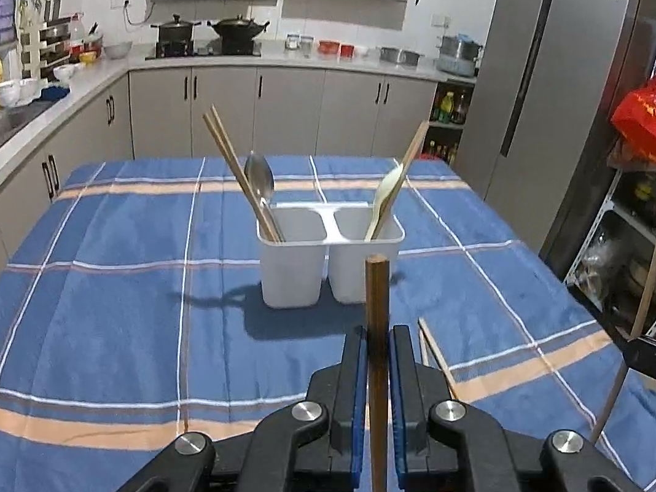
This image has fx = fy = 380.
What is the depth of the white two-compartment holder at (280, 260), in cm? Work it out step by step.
Physical size: about 14.4 cm
Opposite edges: (259, 257), (399, 246)
Size in the image = sqrt((399 - 259)^2 + (257 - 246)^2) = 140 px
Distance from the camera = focal length * physical size / size in the image = 380 * 14.4 / 140 = 39.1 cm
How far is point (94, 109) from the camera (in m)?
1.213
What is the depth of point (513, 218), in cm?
184.7
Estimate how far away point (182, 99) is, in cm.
186.6
